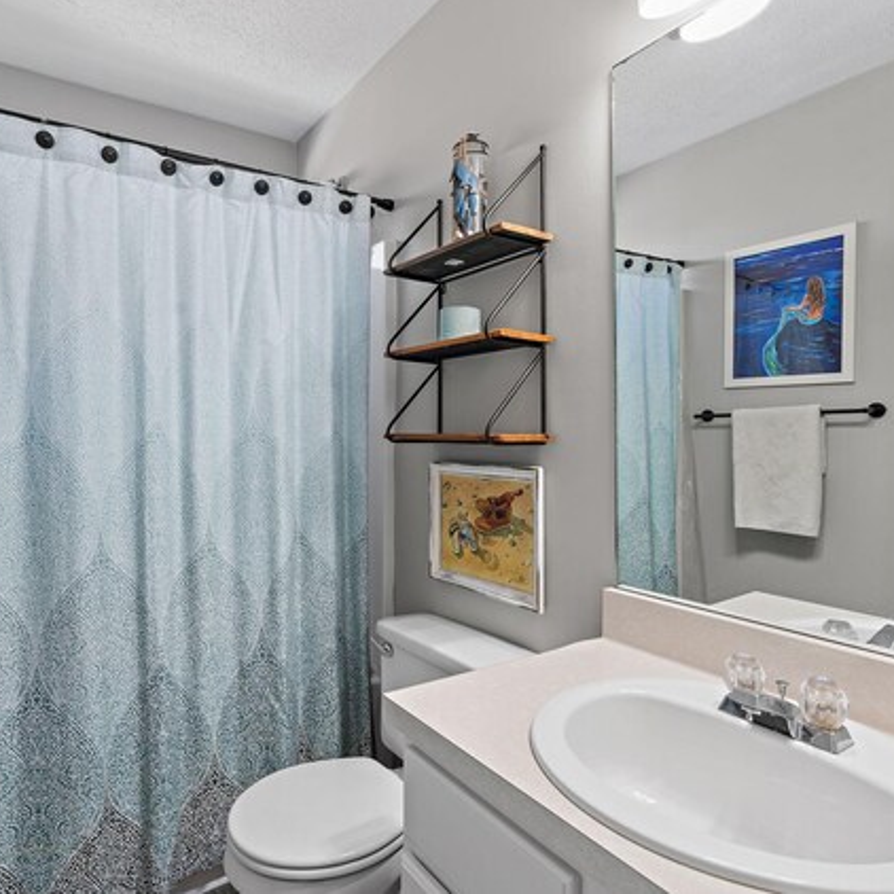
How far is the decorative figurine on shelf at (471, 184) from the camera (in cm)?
140.0
